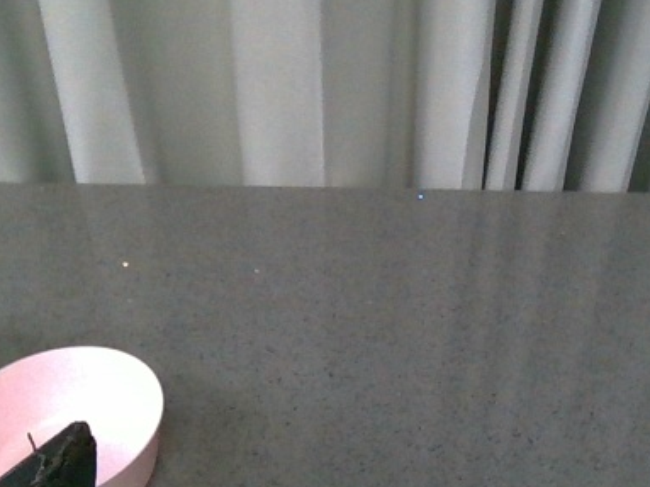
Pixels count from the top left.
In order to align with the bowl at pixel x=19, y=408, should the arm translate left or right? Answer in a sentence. With the gripper as reference, the bowl at pixel x=19, y=408 sits to the left.
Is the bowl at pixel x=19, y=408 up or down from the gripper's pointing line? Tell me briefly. It's down.
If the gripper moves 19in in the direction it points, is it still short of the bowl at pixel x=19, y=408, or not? no
